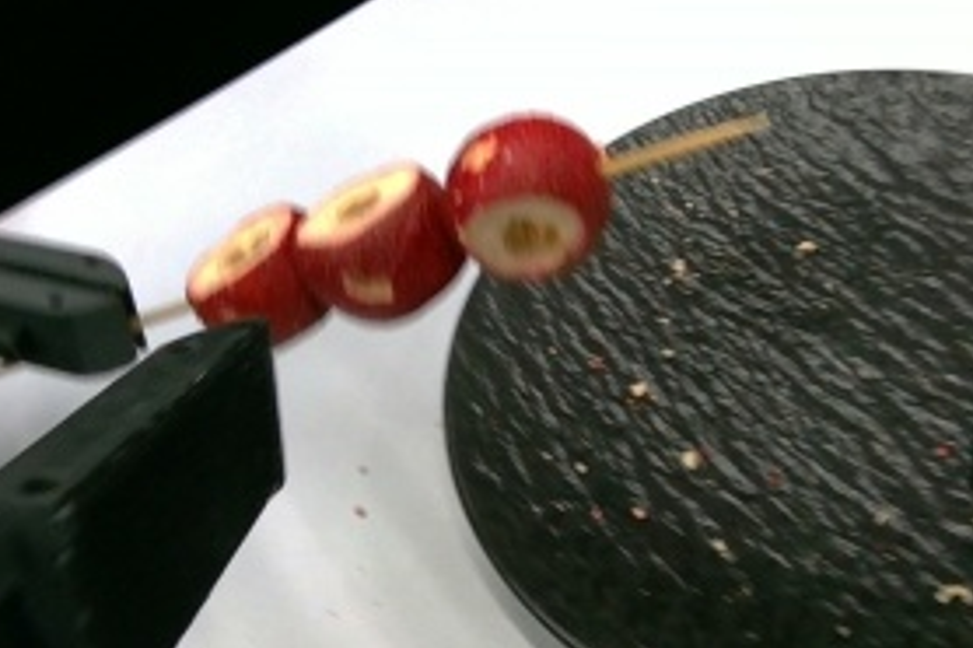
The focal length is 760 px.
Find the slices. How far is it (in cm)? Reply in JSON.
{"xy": [519, 194], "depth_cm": 13.4}
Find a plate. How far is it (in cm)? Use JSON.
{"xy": [901, 327], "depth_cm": 20.0}
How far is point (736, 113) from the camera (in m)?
0.26
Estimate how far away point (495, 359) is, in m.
0.23
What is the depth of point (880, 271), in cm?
21.4
